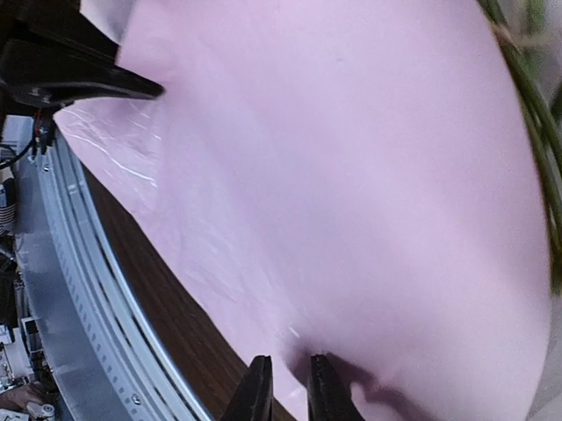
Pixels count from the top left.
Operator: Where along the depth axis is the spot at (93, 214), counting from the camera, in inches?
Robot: ~8.0 in.
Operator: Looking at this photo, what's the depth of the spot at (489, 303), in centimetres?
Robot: ~6.9 cm.
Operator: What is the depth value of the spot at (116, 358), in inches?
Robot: ~7.8 in.
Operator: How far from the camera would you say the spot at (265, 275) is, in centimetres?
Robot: ~11.2 cm.
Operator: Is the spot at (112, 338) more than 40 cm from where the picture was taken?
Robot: No.
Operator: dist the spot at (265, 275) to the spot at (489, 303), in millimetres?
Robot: ~79 mm.
